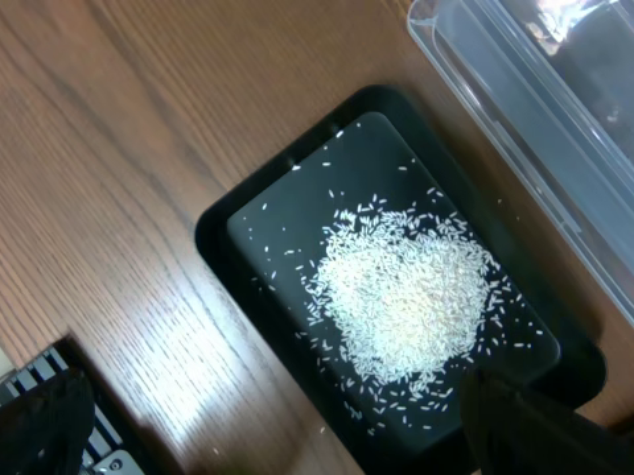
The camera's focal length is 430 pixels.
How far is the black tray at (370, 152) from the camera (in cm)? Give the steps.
Real span: about 20.4 cm
Edges: (296, 379), (501, 225)
Apparent span = sqrt((501 - 296)^2 + (379 - 225)^2) = 256 px
Distance from the camera = focal length * real span / apparent span = 430 * 20.4 / 256 = 34.3 cm
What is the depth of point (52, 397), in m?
0.09
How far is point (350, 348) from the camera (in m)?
0.35
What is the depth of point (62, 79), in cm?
37.4
